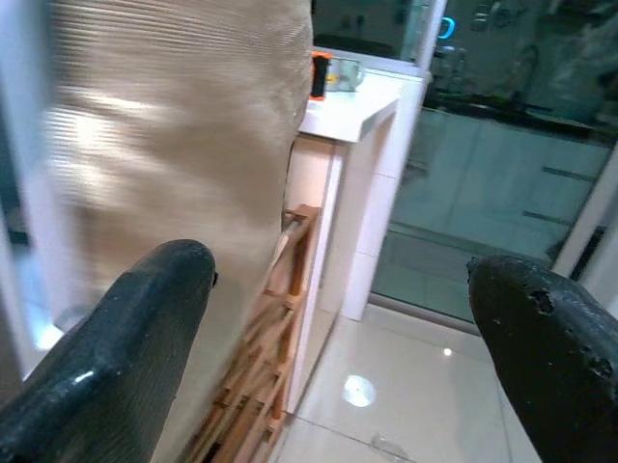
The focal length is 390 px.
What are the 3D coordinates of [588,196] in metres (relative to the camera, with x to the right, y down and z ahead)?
(0.811, -0.090, 1.112)

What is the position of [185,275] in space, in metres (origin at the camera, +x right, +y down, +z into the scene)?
(-0.026, 0.010, 0.082)

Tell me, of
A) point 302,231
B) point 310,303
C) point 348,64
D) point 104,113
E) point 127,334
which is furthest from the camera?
point 348,64

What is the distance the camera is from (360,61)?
1037 mm

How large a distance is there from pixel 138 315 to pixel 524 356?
0.242ft

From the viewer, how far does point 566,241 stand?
115.1 centimetres

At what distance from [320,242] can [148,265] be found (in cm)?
65.8

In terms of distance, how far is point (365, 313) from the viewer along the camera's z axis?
1355mm

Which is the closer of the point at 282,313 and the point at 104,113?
the point at 104,113

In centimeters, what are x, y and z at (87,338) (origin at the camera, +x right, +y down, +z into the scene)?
(-3.4, 1.7, 5.9)

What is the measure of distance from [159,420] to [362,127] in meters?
0.64

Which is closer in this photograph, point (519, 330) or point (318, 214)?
point (519, 330)

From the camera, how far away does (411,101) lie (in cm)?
101.0

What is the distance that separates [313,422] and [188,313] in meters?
1.00

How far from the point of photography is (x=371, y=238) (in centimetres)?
115.9

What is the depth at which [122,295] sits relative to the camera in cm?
6.7

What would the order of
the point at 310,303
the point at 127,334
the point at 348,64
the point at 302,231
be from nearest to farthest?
the point at 127,334
the point at 302,231
the point at 310,303
the point at 348,64

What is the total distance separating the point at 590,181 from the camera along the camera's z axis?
3.624 ft

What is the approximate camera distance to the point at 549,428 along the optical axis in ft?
0.23

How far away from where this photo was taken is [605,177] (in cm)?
106.4

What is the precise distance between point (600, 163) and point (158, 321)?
52.52 inches

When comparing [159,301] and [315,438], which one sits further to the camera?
[315,438]
